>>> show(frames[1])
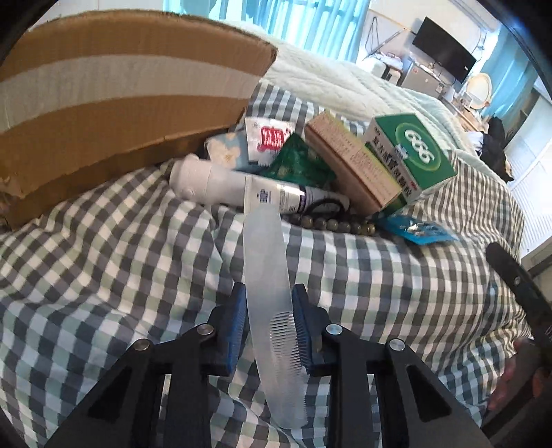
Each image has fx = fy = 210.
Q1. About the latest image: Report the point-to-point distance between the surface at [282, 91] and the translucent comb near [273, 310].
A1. ~0.290 meters

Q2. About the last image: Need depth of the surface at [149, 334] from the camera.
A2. ~0.114 meters

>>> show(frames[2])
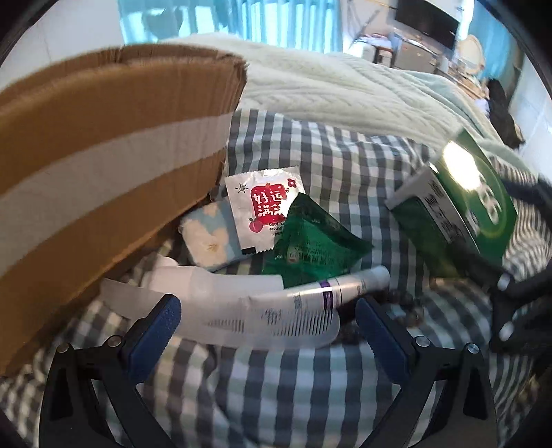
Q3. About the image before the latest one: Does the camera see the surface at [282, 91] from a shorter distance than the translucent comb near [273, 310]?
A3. no

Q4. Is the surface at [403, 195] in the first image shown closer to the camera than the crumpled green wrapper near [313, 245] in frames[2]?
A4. no

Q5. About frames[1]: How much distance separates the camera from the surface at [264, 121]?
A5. ~0.221 meters

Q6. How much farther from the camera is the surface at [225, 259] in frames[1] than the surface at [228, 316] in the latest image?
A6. 0.024 meters

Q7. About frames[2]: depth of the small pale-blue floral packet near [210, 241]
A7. ~0.159 meters

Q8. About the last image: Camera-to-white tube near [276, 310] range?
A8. ~0.122 meters

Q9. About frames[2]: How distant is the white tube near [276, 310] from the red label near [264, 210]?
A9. ~0.073 meters

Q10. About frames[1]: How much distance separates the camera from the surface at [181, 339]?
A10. ~0.069 meters

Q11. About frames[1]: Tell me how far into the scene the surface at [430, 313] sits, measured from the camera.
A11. ~0.130 meters

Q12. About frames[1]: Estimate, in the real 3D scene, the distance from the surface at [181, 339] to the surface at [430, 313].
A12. ~0.181 meters

